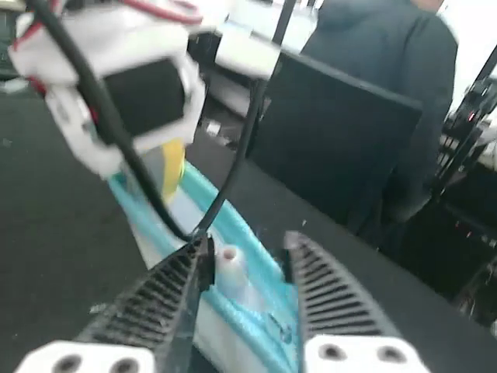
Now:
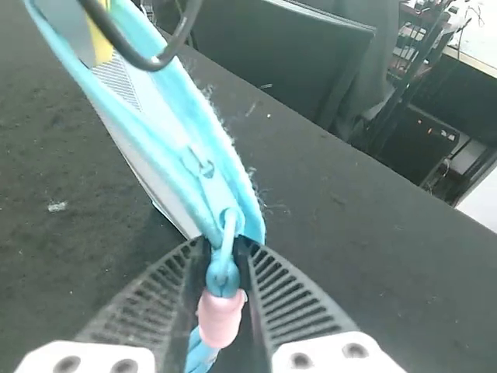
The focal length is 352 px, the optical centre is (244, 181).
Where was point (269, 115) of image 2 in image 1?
[304, 221]
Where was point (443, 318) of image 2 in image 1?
out of view
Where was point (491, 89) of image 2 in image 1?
out of view
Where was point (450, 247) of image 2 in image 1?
out of view
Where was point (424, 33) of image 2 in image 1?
[458, 143]
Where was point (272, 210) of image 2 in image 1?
hidden
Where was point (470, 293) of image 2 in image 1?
out of view
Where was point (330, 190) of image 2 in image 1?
hidden
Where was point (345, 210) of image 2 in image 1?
hidden
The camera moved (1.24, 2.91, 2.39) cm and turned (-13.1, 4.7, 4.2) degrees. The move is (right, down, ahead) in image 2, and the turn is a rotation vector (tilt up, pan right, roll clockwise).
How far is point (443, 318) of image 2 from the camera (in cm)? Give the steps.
Match in image 1: out of view, so can't triangulate
Estimated depth ≈ 29.9 cm
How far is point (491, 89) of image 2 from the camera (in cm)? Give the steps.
Match in image 1: out of view, so can't triangulate
Estimated depth ≈ 128.9 cm
